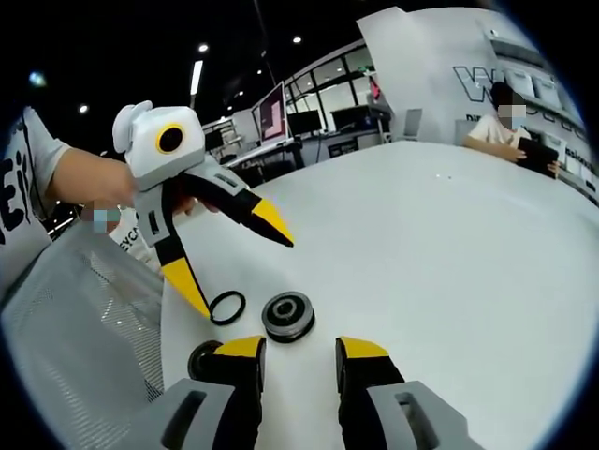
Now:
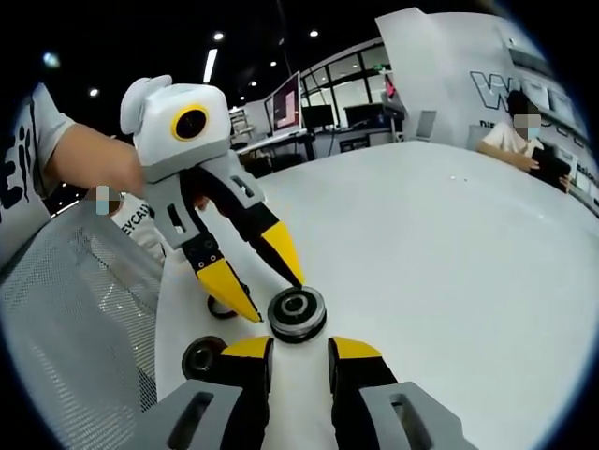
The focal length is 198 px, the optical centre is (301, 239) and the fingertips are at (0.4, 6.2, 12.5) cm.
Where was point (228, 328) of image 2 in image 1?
[227, 333]
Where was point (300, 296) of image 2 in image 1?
[290, 301]
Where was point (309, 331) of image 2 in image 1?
[299, 331]
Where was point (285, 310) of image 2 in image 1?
[277, 314]
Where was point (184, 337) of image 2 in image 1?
[187, 345]
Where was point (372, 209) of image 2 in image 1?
[358, 214]
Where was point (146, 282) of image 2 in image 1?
[148, 296]
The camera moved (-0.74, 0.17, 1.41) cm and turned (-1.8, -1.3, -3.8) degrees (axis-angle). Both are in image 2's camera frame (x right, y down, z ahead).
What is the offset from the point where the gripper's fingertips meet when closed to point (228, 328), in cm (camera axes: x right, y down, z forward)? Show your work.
In image 1: (227, 333)
Lens distortion: too large to triangulate
Depth by eye ≈ 14.7 cm
Right of the camera ≈ -6.1 cm
Down from the camera ≈ 7.5 cm
From the fingertips = (right, down, depth) − fingertips = (-6.1, 7.5, 14.7) − (0.4, 6.2, 12.5) = (-6.5, 1.3, 2.2) cm
Between the fingers? no
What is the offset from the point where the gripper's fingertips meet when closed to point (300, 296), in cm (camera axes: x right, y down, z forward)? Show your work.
In image 1: (290, 301)
Lens distortion: small
Corrected for the turn = (290, 301) rotated by (1.8, 1.3, 3.8) degrees = (291, 293)
Shift in x = 291 − 300 = -9 px, too small to triangulate
Depth by eye ≈ 13.8 cm
Right of the camera = (x − centre x) × depth ÷ focal length = (300 − 301) × 13.8 ÷ 198 = -0.1 cm
Down from the camera = (y − centre y) × depth ÷ focal length = (296 − 239) × 13.8 ÷ 198 = 4.0 cm
From the fingertips = (right, down, depth) − fingertips = (-0.1, 4.0, 13.8) − (0.4, 6.2, 12.5) = (-0.5, -2.2, 1.3) cm
Between the fingers? no
